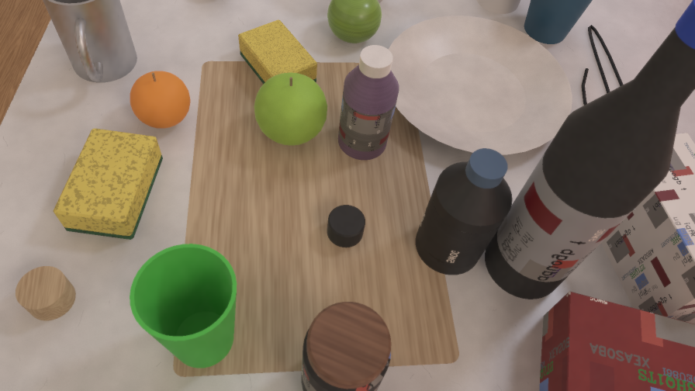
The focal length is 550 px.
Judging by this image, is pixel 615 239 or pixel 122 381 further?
pixel 615 239

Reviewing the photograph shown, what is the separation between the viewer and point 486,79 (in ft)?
2.20

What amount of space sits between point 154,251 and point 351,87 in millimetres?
240

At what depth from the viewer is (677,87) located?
1.045ft

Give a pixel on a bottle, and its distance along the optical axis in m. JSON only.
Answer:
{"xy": [464, 212], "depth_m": 0.447}

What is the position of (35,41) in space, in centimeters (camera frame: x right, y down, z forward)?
(-101.1, -49.8, 179.2)

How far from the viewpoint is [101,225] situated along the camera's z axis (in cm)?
50.1

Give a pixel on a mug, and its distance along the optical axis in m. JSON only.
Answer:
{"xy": [98, 35], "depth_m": 0.572}

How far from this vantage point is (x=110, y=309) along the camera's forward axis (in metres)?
0.48

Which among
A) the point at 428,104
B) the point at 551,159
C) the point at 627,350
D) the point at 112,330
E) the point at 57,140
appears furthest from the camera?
the point at 428,104

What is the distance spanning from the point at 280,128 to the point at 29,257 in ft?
0.85

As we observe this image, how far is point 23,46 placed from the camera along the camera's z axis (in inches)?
69.89

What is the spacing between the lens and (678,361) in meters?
0.44

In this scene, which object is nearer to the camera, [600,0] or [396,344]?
[396,344]

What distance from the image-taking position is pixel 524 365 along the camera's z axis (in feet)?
1.60

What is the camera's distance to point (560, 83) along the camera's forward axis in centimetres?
65.5

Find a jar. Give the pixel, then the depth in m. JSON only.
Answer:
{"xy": [346, 349], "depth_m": 0.377}

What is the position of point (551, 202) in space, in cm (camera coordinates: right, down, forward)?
(15.2, 0.5, 41.1)

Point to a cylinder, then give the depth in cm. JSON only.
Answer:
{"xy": [345, 226], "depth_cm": 52.0}

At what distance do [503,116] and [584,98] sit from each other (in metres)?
0.11

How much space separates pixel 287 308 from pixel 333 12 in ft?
1.17
